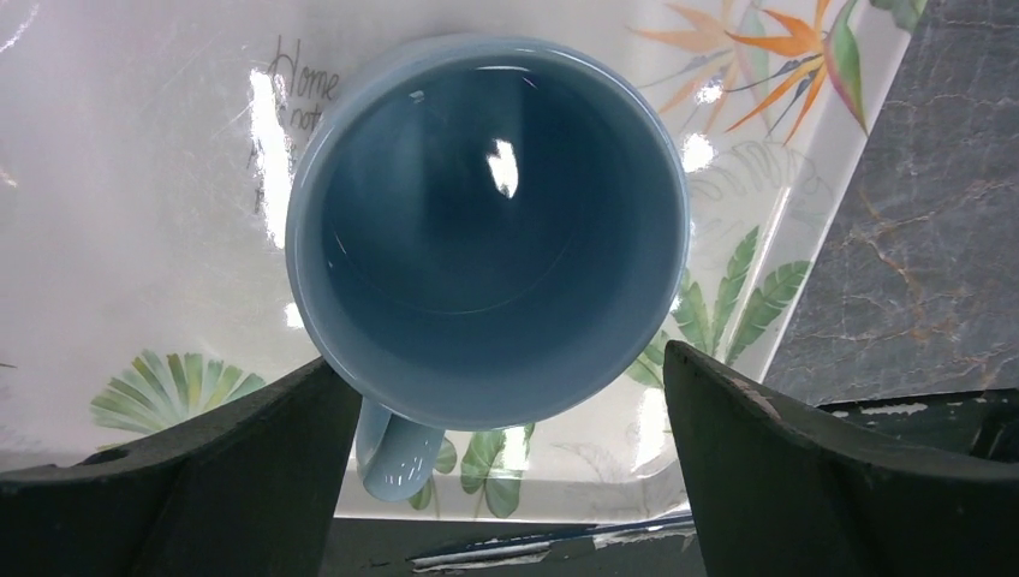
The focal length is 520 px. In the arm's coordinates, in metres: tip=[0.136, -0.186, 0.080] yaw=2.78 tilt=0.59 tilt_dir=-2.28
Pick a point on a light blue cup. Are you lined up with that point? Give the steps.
Light blue cup: pixel (489, 215)
Going straight down, the gripper lands at: (510, 355)
Offset right in the image ≈ 0.004 m
Offset up in the image ≈ 0.030 m
Image right, in the arm's axes = (cos(yaw), sin(yaw)) = (cos(2.78), sin(2.78)) = (-0.935, 0.354)
Image up, in the arm's axes = (-sin(yaw), cos(yaw)) = (-0.354, -0.935)
Move = offset right × image right + offset up × image up = 0.004 × (-0.935, 0.354) + 0.030 × (-0.354, -0.935) = (-0.014, -0.027) m
New position = tip + move = (0.136, -0.186) + (-0.014, -0.027) = (0.122, -0.213) m
Distance to move = √((-0.014)² + (-0.027)²) = 0.030 m
Lined up (within 0.02 m)? 0.030 ≥ 0.02, so no
